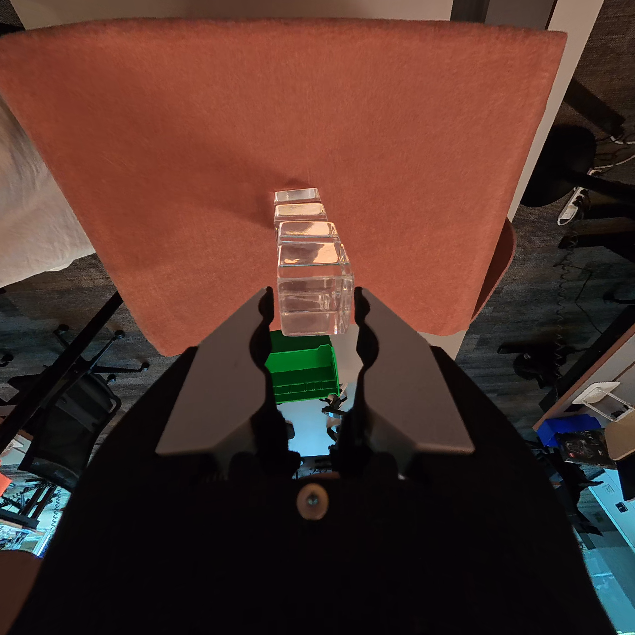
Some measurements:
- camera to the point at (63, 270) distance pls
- 1701 millimeters
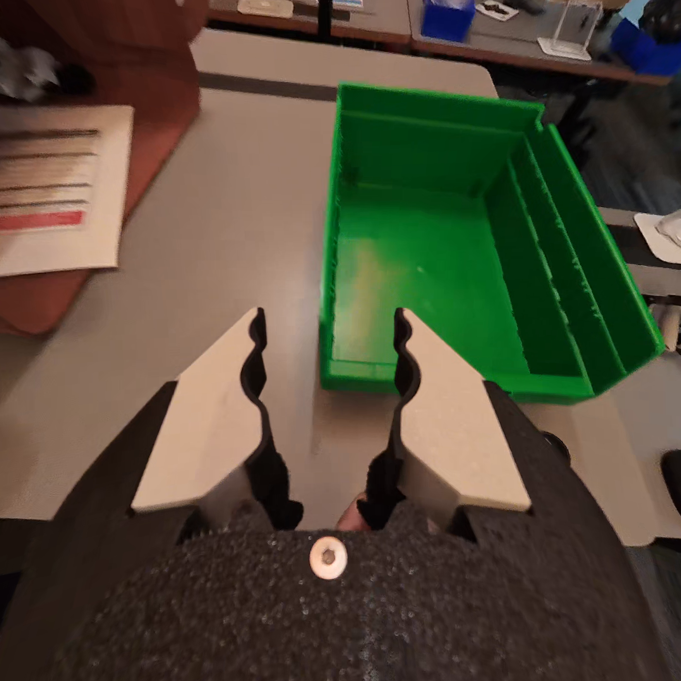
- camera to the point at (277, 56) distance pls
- 529 millimeters
